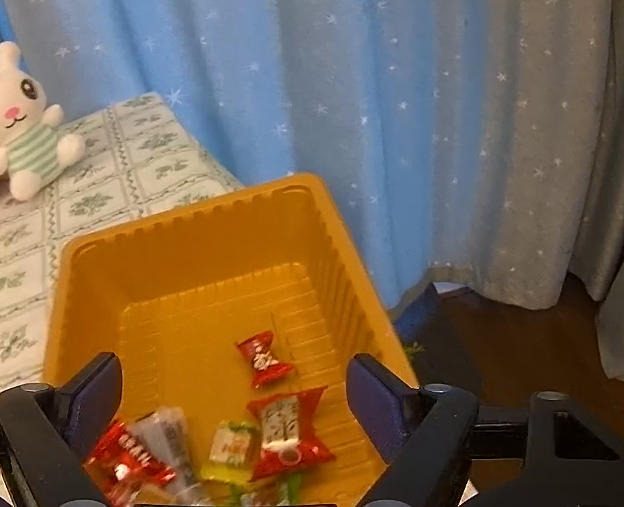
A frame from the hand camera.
### Give me the depth of point (399,217).
(A) 111.7 centimeters
(B) 77.0 centimeters
A

### For this image, determine the depth of point (515,433).
(A) 8.6 centimeters
(B) 5.1 centimeters
A

### Find the distance between point (325,462) and the camera.
(A) 27.6 centimeters
(B) 44.2 centimeters
(C) 70.9 centimeters
A

### From point (515,433), how far is point (149,241)?
(A) 35.5 centimeters
(B) 136.3 centimeters
(C) 69.6 centimeters
A

